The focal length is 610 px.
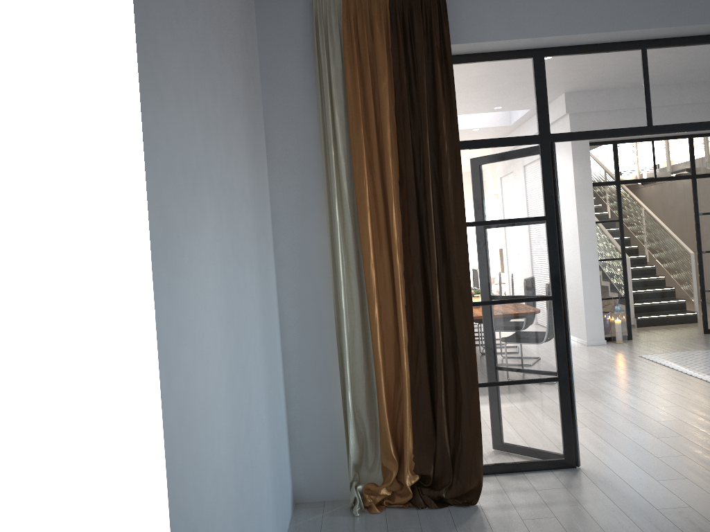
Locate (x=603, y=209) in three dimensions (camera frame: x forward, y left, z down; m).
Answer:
(8.31, -3.36, -0.55)

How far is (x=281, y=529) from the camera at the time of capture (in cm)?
316

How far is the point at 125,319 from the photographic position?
17.8 meters

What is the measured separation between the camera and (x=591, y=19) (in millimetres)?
3725

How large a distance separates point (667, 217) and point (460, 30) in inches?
422

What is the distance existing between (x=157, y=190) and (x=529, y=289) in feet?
9.50

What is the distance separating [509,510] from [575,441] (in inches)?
31.4

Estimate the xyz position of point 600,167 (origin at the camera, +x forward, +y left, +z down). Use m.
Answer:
(8.31, -3.32, -1.12)

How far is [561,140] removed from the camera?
12.9ft

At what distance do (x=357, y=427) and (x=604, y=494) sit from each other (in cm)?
146

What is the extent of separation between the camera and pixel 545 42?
12.6 feet

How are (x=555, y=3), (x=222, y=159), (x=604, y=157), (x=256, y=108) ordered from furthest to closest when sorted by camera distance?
(x=604, y=157) → (x=555, y=3) → (x=256, y=108) → (x=222, y=159)

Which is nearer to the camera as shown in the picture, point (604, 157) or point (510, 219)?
point (510, 219)

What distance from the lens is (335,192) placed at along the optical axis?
363 cm

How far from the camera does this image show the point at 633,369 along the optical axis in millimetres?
6552

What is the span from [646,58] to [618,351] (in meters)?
4.61

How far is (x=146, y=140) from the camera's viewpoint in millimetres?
1536

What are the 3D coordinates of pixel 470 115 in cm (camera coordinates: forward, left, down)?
(395, -74, -87)

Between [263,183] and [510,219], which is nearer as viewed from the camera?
[263,183]

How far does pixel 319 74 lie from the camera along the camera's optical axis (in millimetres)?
3705

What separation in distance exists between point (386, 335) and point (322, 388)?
52cm

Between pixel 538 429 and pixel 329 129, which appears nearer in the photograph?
pixel 329 129

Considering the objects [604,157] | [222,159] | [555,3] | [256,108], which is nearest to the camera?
[222,159]
